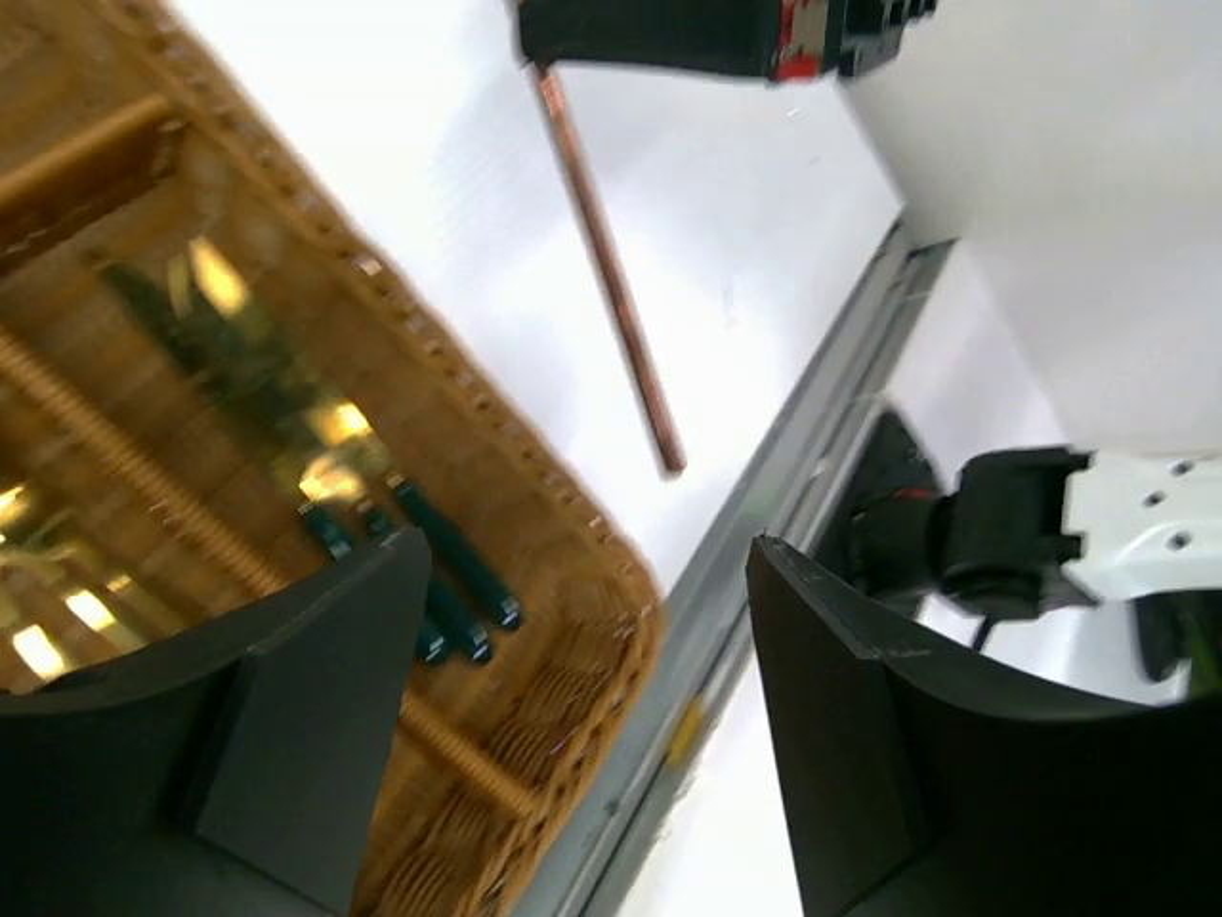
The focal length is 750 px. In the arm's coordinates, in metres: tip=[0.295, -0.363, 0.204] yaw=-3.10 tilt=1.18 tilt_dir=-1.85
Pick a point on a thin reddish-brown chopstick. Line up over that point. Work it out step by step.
Thin reddish-brown chopstick: at (548, 86)
Going straight down, the gripper lands at: (319, 575)
Gap right in the picture ≈ 0.014 m
Gap up in the picture ≈ 0.135 m
Picture right, in the arm's axes = (cos(yaw), sin(yaw)) = (cos(-3.10), sin(-3.10)) = (-0.999, -0.042)
Picture up, in the arm's axes = (-sin(yaw), cos(yaw)) = (0.042, -0.999)
Move = gap right × picture right + gap up × picture up = 0.014 × (-0.999, -0.042) + 0.135 × (0.042, -0.999) = (-0.008, -0.135) m
Target = tip + move = (0.295, -0.363) + (-0.008, -0.135) = (0.287, -0.498) m
Distance to move = √((-0.008)² + (-0.135)²) = 0.135 m
Already lined up (within 0.02 m)? 0.135 ≥ 0.02, so no
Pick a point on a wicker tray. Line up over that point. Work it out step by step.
Wicker tray: at (134, 151)
Going straight down, the gripper lands at: (319, 575)
Gap right in the picture ≈ -0.080 m
Gap up in the picture ≈ 0.127 m
Picture right, in the arm's axes = (cos(yaw), sin(yaw)) = (cos(-3.10), sin(-3.10)) = (-0.999, -0.042)
Picture up, in the arm's axes = (-sin(yaw), cos(yaw)) = (0.042, -0.999)
Move = gap right × picture right + gap up × picture up = -0.080 × (-0.999, -0.042) + 0.127 × (0.042, -0.999) = (0.085, -0.124) m
Target = tip + move = (0.295, -0.363) + (0.085, -0.124) = (0.380, -0.487) m
Distance to move = √(0.085² + (-0.124)²) = 0.150 m
Already lined up (within 0.02 m)? 0.150 ≥ 0.02, so no
